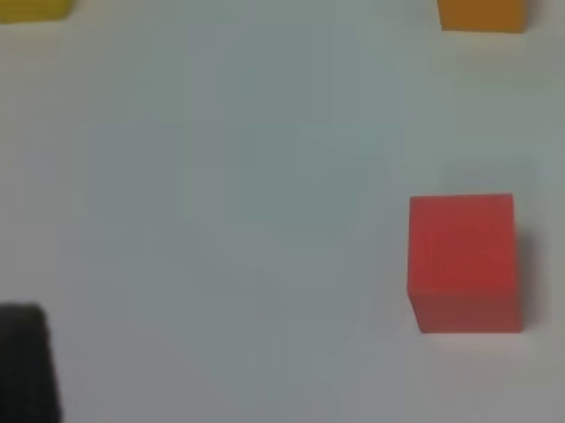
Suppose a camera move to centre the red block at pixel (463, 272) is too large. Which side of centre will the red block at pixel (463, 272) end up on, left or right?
left

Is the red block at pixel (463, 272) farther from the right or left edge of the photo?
left

